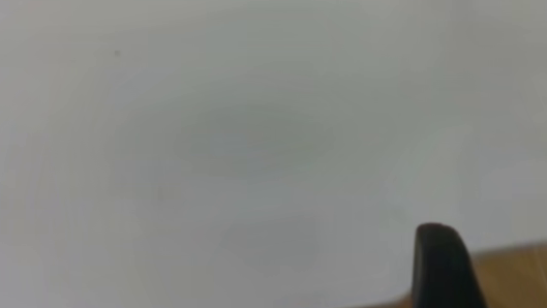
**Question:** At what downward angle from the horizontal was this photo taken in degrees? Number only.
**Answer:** 70

